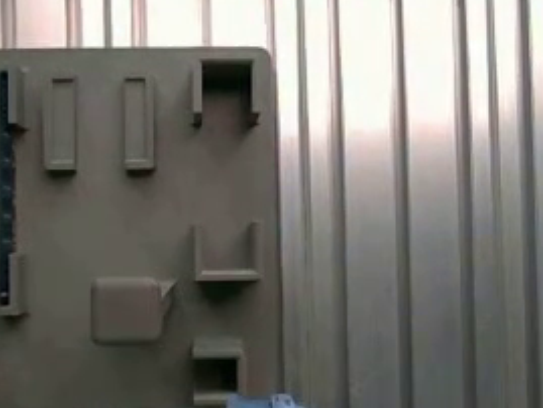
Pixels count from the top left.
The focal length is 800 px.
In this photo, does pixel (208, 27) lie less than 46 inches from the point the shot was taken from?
Yes.

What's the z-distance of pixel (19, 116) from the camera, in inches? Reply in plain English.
18.0 inches.

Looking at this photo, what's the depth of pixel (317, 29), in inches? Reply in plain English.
19.6 inches from the camera.

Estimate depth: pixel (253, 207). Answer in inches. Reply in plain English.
It's about 18.9 inches away.

